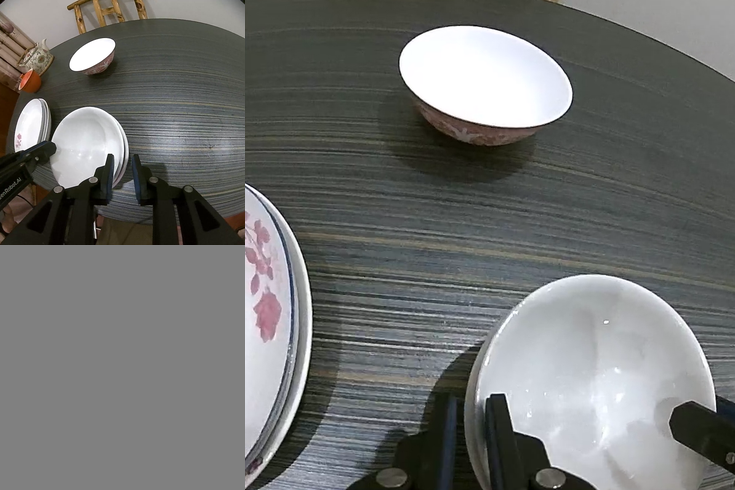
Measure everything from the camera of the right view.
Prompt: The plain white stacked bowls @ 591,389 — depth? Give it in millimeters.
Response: 138 mm.

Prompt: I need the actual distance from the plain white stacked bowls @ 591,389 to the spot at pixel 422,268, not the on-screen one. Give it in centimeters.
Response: 10.8 cm.

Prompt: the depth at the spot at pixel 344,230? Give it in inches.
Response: 7.9 in.

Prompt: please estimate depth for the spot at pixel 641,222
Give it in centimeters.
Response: 25.7 cm.

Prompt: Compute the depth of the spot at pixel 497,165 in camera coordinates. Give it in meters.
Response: 0.246 m.

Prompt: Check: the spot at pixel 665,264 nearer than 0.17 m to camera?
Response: Nope.

